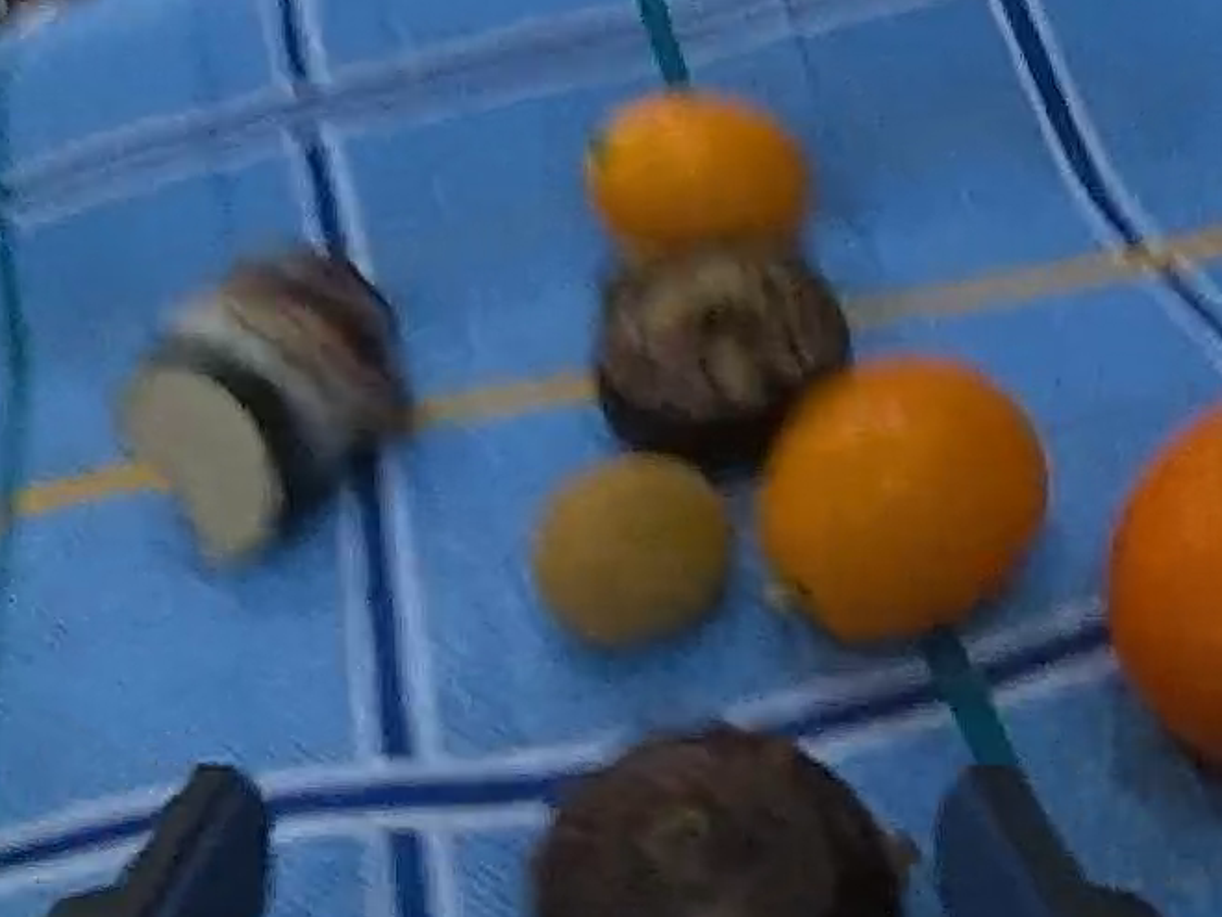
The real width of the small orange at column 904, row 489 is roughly 4.1 centimeters.
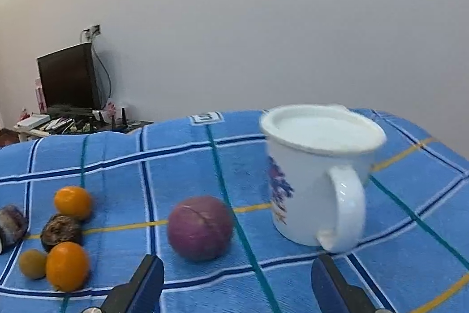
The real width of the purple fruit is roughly 4.8 centimeters.
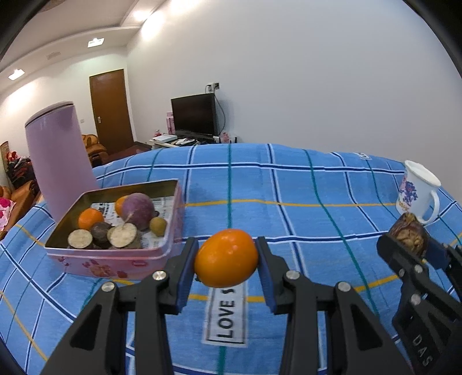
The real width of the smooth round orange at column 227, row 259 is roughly 3.8 centimeters.
